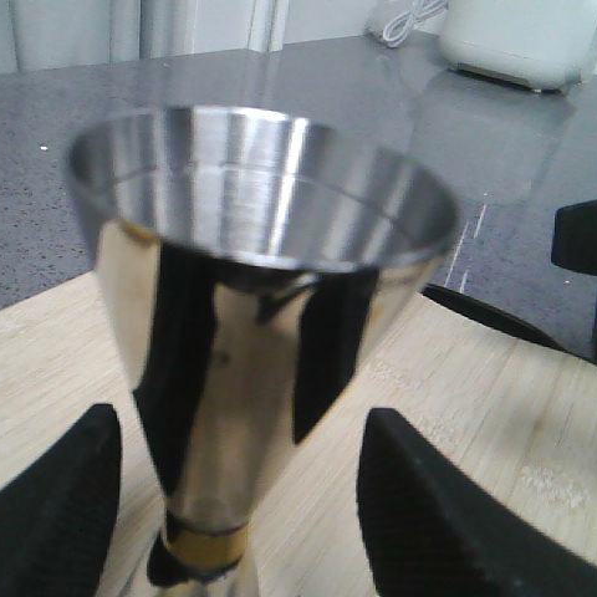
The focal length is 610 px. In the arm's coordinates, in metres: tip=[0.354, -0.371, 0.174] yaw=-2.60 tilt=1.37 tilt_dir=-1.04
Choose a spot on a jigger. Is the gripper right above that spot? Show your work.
Jigger: at (260, 241)
Where the gripper would land: (243, 447)
Offset right in the picture ~ -0.003 m
Offset up in the picture ~ -0.004 m
Picture right, in the arm's axes = (cos(yaw), sin(yaw)) = (cos(-2.60), sin(-2.60)) = (-0.857, -0.516)
Picture up, in the arm's axes = (-sin(yaw), cos(yaw)) = (0.516, -0.857)
Move = offset right * picture right + offset up * picture up = -0.003 * (-0.857, -0.516) + (-0.004) * (0.516, -0.857) = (0.001, 0.005) m
Goal = tip + move = (0.354, -0.371) + (0.001, 0.005) = (0.355, -0.366) m
Distance to move = sqrt(0.001**2 + 0.005**2) = 0.005 m
Lined up (within 0.02 m)? 0.005 < 0.02, so yes
